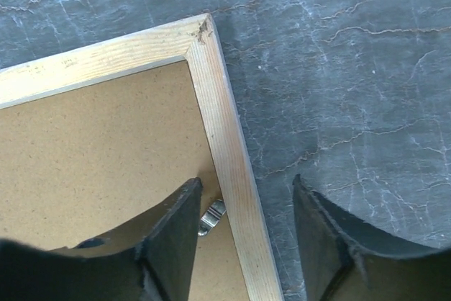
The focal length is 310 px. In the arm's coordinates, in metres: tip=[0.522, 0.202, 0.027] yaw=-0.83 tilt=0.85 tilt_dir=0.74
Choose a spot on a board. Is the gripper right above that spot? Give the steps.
Board: pixel (102, 142)
Spot straight below the gripper: (246, 184)
Gap right in the image ≈ -0.073 m
Gap up in the image ≈ 0.021 m
Image right, in the arm's axes = (cos(yaw), sin(yaw)) = (cos(-0.83), sin(-0.83)) = (0.675, -0.738)
Image up, in the arm's axes = (-sin(yaw), cos(yaw)) = (0.738, 0.675)
Move = gap right × image right + gap up × image up = -0.073 × (0.675, -0.738) + 0.021 × (0.738, 0.675) = (-0.034, 0.068) m
New position = tip + move = (0.522, 0.202) + (-0.034, 0.068) = (0.488, 0.270) m
Length of the move = √((-0.034)² + 0.068²) = 0.076 m
Lined up (within 0.02 m)? 0.076 ≥ 0.02, so no
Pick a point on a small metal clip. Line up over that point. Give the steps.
Small metal clip: pixel (216, 209)
Spot straight below the gripper: (246, 184)
Gap right in the image ≈ -0.015 m
Gap up in the image ≈ -0.013 m
Image right, in the arm's axes = (cos(yaw), sin(yaw)) = (cos(-0.83), sin(-0.83)) = (0.675, -0.738)
Image up, in the arm's axes = (-sin(yaw), cos(yaw)) = (0.738, 0.675)
Move = gap right × image right + gap up × image up = -0.015 × (0.675, -0.738) + (-0.013) × (0.738, 0.675) = (-0.020, 0.002) m
New position = tip + move = (0.522, 0.202) + (-0.020, 0.002) = (0.502, 0.204) m
Length of the move = √((-0.020)² + 0.002²) = 0.02010 m
Lined up before the move (within 0.02 m)? 0.02010 ≥ 0.02, so no
